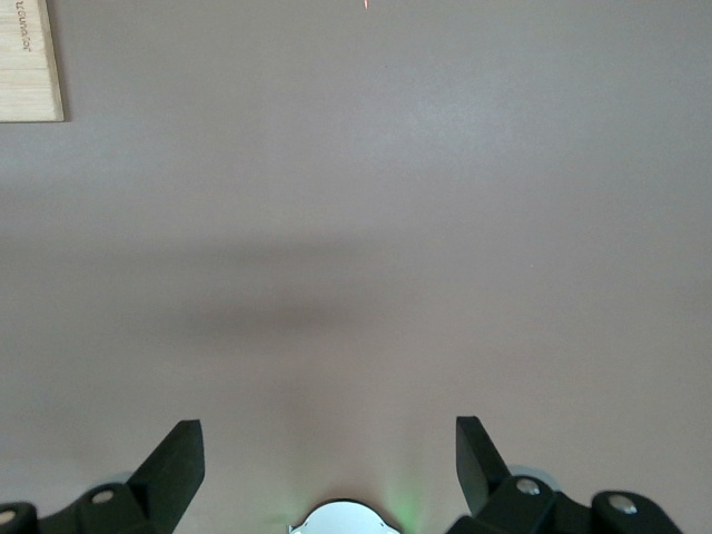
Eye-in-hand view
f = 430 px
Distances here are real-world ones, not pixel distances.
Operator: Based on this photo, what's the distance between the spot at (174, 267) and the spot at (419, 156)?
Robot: Just about 0.388 meters.
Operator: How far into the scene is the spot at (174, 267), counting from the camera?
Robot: I'd estimate 0.630 meters.
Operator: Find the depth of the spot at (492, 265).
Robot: Its depth is about 0.612 meters.
